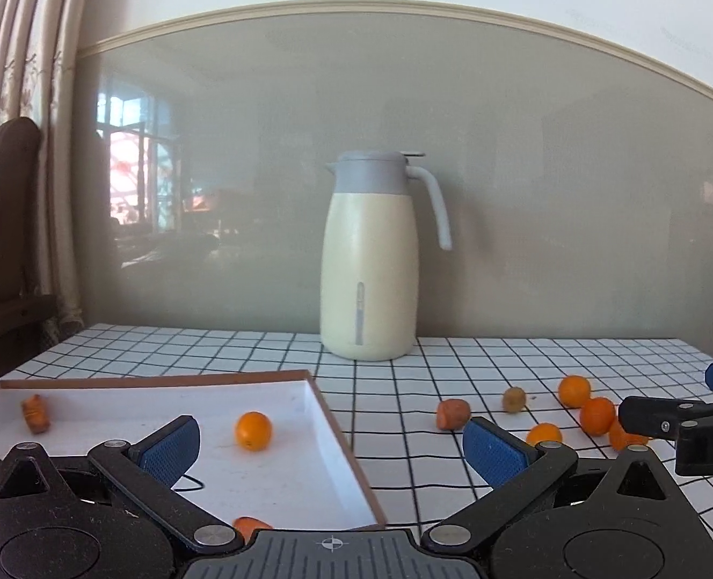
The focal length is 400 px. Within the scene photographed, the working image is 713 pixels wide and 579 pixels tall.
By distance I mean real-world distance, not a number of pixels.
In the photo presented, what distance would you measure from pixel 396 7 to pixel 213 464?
2.303 ft

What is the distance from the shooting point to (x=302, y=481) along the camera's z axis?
0.27 meters

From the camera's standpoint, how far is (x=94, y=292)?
0.65 m

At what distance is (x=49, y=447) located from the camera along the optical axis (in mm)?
257

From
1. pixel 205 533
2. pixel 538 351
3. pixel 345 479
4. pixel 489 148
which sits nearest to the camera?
pixel 205 533

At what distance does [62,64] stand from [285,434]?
2.490 feet

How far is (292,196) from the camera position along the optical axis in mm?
623

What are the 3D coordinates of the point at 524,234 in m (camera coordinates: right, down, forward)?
(0.279, -0.094, 0.626)

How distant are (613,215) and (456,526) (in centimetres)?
73.7

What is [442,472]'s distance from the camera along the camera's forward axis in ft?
0.95

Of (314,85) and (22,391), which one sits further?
(314,85)

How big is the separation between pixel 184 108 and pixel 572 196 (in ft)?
2.22

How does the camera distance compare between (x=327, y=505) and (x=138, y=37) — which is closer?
(x=327, y=505)

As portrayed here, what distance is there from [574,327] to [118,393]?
2.301 ft

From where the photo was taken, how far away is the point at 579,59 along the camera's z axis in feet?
1.86

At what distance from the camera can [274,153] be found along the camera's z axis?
0.61 m

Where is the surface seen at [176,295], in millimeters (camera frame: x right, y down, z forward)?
(-312, 6, 652)

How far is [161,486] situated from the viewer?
2.73 inches

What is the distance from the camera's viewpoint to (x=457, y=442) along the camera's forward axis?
13.22 inches

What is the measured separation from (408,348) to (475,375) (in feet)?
0.34

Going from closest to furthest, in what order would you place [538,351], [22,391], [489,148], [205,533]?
[205,533] → [22,391] → [538,351] → [489,148]

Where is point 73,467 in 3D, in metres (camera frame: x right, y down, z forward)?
(-0.068, 0.042, 0.073)

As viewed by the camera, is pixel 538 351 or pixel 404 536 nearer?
pixel 404 536
